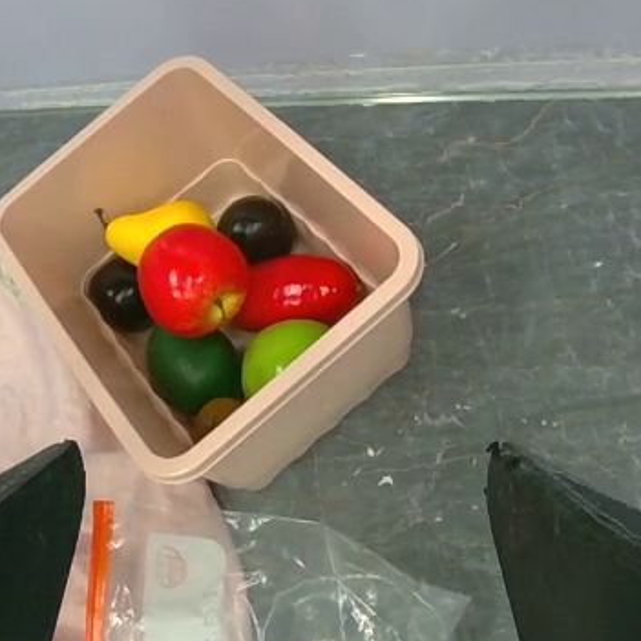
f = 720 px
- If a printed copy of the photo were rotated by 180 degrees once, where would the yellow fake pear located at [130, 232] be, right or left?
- right
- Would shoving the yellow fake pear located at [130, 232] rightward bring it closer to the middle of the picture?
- yes
